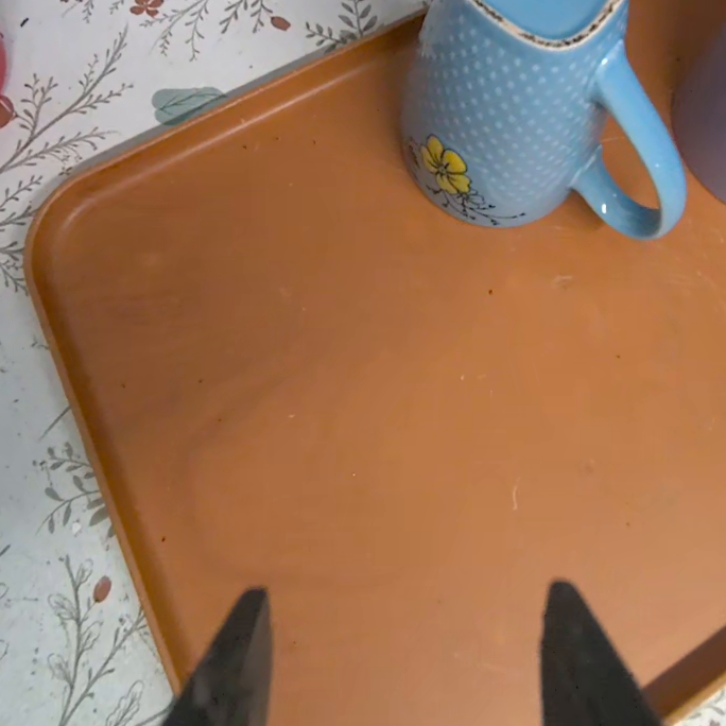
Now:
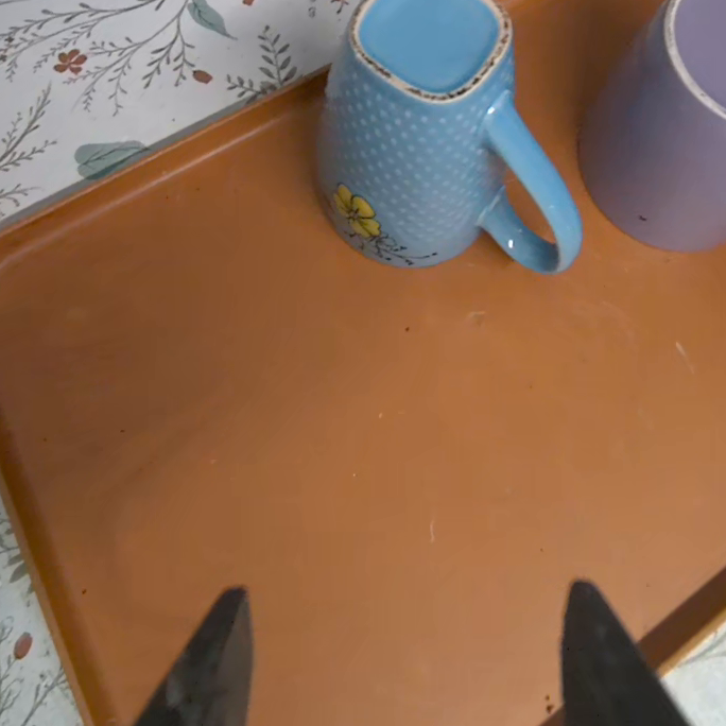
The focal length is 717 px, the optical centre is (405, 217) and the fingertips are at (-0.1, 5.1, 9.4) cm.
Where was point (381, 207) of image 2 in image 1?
[475, 162]
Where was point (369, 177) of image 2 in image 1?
[466, 130]
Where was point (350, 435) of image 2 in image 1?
[430, 397]
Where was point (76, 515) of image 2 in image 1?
[155, 463]
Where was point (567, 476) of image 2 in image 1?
[655, 450]
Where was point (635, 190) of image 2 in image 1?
out of view
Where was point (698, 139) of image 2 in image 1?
out of view
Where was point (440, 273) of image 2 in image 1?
[526, 235]
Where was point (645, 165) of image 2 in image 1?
out of view
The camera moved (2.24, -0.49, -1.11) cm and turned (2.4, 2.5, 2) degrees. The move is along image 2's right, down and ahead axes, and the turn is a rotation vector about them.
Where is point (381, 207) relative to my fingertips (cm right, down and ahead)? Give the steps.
Same point in image 1: (475, 162)
Lens distortion: small
With the camera's turn undone = (475, 162) rotated by (-2.4, -2.5, -2) degrees = (442, 190)
Disparity in x = 442 - 381 = 61 px
Pixels from centre = 442 - 405 = 37 px
Depth = (focal length * move right - pixels from centre * move ahead) / disparity = (717 * 2.24 - 37 * (-1.11)) / 61 = (1606.08 - (-41.07)) / 61 = 1647.15 / 61 = 27.0 cm
Right of the camera = (x - centre x) * depth / focal length = (381 - 405) * 27.0 / 717 = -0.9 cm
Down from the camera = (y - centre y) * depth / focal length = (207 - 217) * 27.0 / 717 = -0.4 cm
Offset = (right, down, depth) - fingertips = (-0.9, -0.4, 27.0) - (-0.1, 5.1, 9.4) = (-0.8, -5.5, 17.6) cm
Would the fingertips close on that exact spot? no
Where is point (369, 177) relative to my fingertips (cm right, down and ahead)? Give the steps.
Same point in image 1: (466, 130)
Lens distortion: small
With the camera's turn undone = (466, 130) rotated by (-2.4, -2.5, -2) degrees = (432, 159)
Disparity in x = 432 - 369 = 63 px
Pixels from centre = 432 - 405 = 27 px
Depth = (focal length * move right - pixels from centre * move ahead) / disparity = (717 * 2.24 - 27 * (-1.11)) / 63 = (1606.08 - (-29.97)) / 63 = 1636.05 / 63 = 26.0 cm
Right of the camera: about -1.3 cm
Down from the camera: about -1.3 cm
Offset = (right, down, depth) - fingertips = (-1.3, -1.3, 26.0) - (-0.1, 5.1, 9.4) = (-1.2, -6.4, 16.6) cm
Would the fingertips close on that exact spot? no
